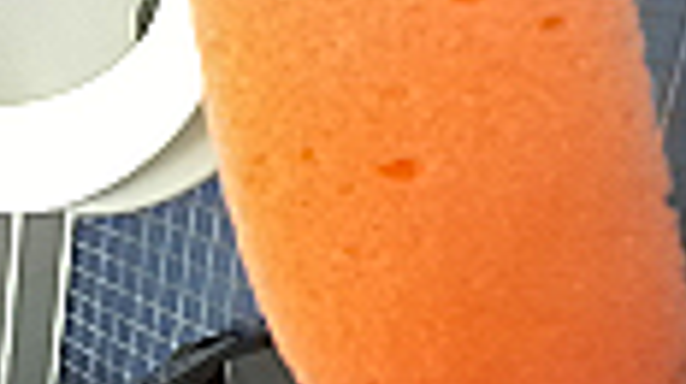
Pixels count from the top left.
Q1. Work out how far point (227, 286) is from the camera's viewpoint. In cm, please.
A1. 83.6 centimeters.

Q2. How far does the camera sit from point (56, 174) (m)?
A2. 0.364 meters.

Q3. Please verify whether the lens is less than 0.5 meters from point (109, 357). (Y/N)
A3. N.

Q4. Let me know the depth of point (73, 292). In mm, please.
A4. 1031 millimeters.

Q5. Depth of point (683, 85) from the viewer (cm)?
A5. 53.6 centimeters.

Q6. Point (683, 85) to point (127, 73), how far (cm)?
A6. 53.2 centimeters.

